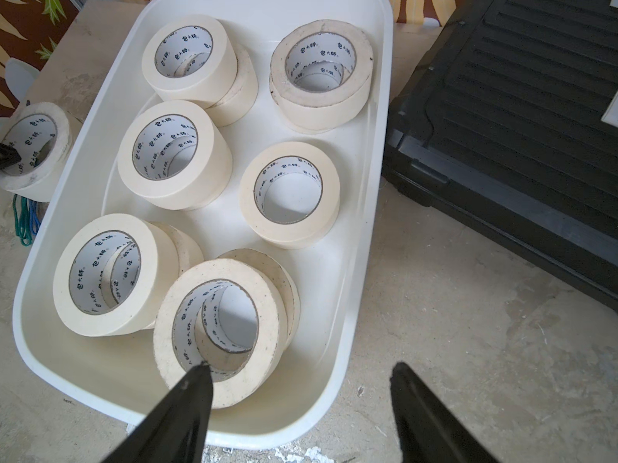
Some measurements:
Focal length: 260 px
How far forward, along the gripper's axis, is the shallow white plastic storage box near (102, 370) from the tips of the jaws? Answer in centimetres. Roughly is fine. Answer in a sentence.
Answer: The shallow white plastic storage box near (102, 370) lies ahead of the gripper tips, along the gripper axis, by 10 cm.
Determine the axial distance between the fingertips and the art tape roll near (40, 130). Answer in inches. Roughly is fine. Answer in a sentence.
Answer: Along where the gripper points, the separation between its tips and the art tape roll near (40, 130) is 11 in.
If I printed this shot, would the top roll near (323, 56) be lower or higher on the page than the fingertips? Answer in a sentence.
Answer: In the shot, the top roll near (323, 56) appears higher than the fingertips.
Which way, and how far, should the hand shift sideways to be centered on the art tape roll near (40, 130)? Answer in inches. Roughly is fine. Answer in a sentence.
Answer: To line the gripper up with the art tape roll near (40, 130), it needs to move 13 in left.
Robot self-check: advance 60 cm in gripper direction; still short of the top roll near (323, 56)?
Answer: Nope
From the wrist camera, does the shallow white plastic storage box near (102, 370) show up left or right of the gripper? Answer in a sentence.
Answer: Horizontally, the shallow white plastic storage box near (102, 370) is offset from the gripper to the left.
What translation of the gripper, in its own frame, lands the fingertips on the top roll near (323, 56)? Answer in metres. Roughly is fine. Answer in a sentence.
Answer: The fingertips will meet the top roll near (323, 56) after a gripper-frame move of 0.03 m right, 0.13 m up and 0.33 m forward.
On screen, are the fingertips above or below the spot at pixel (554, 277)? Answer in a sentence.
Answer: In the camera image, the fingertips are below the spot at pixel (554, 277).
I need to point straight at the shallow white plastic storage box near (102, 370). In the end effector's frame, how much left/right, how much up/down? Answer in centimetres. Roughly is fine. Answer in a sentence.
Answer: The in-plane displacement from the gripper axis to the shallow white plastic storage box near (102, 370) amounts to 19 cm left and 14 cm down.
